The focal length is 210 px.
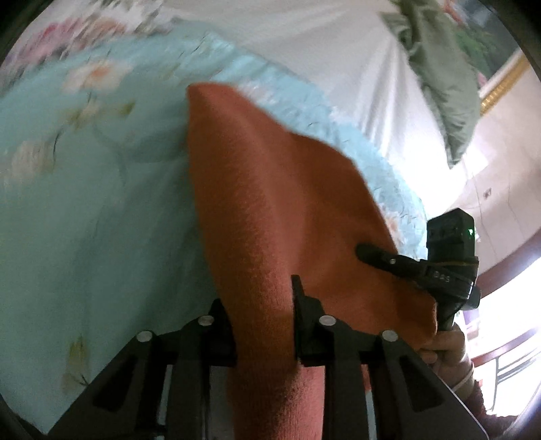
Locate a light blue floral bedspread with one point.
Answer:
[84, 202]

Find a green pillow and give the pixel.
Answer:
(439,84)

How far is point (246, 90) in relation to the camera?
26.8 cm

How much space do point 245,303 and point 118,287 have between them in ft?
0.253

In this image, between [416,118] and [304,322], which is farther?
[416,118]

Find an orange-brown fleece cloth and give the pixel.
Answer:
[270,210]

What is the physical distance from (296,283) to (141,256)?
0.304 feet

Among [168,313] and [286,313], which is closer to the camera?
[286,313]

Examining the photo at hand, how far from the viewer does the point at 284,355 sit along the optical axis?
0.071 meters

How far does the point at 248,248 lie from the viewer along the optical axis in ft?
0.296

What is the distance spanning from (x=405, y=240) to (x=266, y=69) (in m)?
0.472

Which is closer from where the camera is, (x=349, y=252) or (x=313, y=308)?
(x=313, y=308)

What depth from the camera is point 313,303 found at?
0.090m

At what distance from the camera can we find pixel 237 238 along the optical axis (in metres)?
0.091

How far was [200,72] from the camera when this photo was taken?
0.742ft

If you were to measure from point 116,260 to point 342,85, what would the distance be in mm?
526

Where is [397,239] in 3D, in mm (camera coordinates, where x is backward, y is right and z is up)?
(-380, 276, -25)

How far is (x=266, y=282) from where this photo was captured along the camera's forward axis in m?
0.085

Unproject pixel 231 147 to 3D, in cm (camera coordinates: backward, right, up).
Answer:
(-11.8, -2.1, 4.8)

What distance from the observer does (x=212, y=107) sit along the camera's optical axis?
5.42 inches
